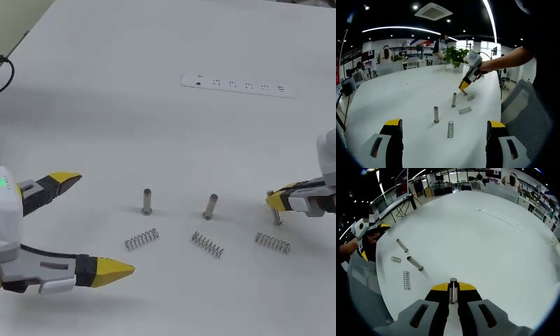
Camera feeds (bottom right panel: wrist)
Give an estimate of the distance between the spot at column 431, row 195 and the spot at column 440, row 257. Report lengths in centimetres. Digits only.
525.3
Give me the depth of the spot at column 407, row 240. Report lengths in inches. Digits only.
10.5
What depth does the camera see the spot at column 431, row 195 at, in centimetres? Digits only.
376.4
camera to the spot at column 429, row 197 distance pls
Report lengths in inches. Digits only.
152.2
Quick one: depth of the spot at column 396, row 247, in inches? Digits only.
10.1
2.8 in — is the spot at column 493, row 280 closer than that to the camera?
No
